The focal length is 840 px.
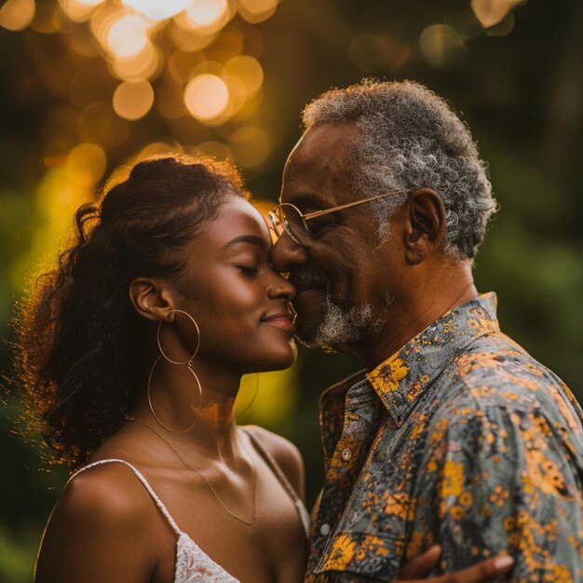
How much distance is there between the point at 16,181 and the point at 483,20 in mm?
3926

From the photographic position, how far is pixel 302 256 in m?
3.15

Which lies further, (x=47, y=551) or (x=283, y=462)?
(x=283, y=462)

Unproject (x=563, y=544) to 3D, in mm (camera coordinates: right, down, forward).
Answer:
(663, 615, 2055)

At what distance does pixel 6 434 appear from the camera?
4.55 metres

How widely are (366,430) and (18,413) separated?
85.3 inches

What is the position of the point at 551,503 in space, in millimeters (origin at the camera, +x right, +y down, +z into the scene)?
(637, 519, 2068)

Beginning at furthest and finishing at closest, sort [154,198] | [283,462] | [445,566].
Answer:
[283,462], [154,198], [445,566]

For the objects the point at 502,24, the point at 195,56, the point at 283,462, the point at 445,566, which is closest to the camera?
the point at 445,566

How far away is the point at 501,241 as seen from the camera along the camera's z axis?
611 centimetres

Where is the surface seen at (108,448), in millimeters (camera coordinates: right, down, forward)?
(-640, 549, 2953)

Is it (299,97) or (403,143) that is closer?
(403,143)

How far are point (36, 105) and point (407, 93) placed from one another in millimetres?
5330

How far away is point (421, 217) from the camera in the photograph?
2.94m

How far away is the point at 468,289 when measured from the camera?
2.94 m

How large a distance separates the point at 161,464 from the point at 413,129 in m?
1.48

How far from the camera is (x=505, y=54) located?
22.6ft

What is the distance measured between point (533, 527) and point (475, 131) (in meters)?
4.97

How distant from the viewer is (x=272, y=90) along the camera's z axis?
25.0ft

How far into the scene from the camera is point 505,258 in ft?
19.9

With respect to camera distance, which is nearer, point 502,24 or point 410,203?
point 410,203

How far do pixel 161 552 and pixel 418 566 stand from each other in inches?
36.5

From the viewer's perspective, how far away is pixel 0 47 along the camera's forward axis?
7.33 m
